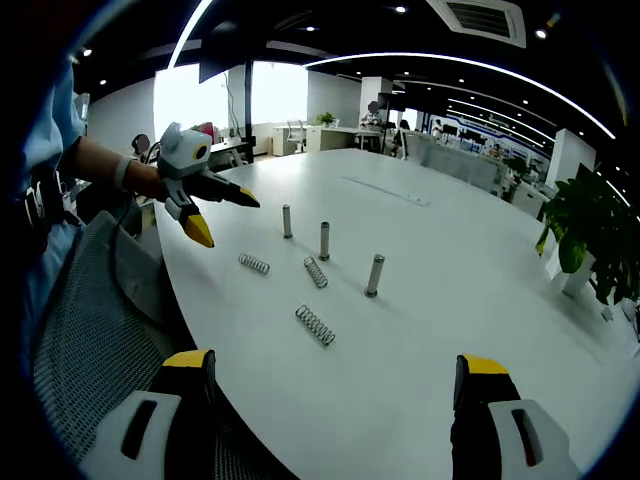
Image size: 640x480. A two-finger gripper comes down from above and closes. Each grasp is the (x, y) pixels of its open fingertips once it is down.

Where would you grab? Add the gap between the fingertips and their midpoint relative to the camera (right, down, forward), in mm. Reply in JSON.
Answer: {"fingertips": [[289, 305], [341, 350]], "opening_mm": 82, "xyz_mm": [-18, 77, 220]}

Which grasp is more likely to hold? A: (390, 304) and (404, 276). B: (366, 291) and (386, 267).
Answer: B

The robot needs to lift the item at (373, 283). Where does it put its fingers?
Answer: [[361, 271], [388, 283]]

